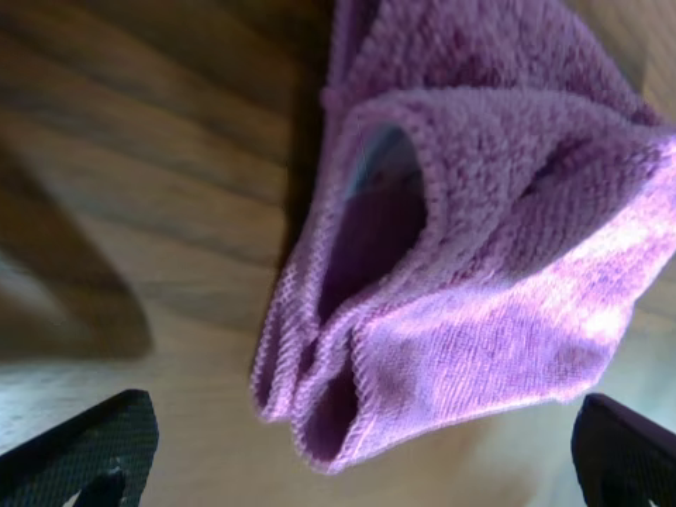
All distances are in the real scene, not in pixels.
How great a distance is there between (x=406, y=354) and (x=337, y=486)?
9.5cm

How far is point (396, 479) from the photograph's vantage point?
20.9 cm

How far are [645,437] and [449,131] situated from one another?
0.194 ft

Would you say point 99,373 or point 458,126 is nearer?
point 458,126

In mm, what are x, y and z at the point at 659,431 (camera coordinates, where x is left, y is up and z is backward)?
(-53, -30, -72)

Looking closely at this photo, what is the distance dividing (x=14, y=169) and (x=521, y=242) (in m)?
0.098

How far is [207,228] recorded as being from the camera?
0.341 feet

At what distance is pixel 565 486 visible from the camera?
40.5 centimetres

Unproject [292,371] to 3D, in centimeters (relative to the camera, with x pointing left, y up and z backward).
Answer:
(1.1, -2.8, -11.1)

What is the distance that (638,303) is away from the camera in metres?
0.297

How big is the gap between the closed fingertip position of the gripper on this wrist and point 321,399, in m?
0.018

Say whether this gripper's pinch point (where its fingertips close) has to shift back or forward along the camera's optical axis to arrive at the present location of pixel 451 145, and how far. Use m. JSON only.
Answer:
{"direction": "back", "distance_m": 0.020}

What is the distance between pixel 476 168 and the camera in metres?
0.078

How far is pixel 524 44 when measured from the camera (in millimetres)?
106

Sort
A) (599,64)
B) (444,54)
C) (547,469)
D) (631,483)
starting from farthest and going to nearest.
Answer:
(547,469) → (599,64) → (444,54) → (631,483)

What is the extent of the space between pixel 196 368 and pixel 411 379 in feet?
0.182

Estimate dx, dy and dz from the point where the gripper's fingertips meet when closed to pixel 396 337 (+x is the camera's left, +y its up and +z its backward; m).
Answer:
(-0.011, 0.013, -0.018)

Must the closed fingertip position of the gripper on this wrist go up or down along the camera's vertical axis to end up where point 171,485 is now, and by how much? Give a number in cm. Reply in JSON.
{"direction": "down", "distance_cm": 3.2}

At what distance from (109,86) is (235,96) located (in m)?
0.023

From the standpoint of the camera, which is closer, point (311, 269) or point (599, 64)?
point (311, 269)

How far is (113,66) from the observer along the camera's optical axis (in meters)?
0.081

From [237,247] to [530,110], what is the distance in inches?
2.78

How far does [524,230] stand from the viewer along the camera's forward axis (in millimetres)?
99

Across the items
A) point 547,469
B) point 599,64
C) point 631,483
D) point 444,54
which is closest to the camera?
point 631,483

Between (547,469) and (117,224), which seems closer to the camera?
(117,224)

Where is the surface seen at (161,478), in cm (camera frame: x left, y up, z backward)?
(4.9, -6.2, -12.8)

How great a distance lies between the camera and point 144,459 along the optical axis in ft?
0.318
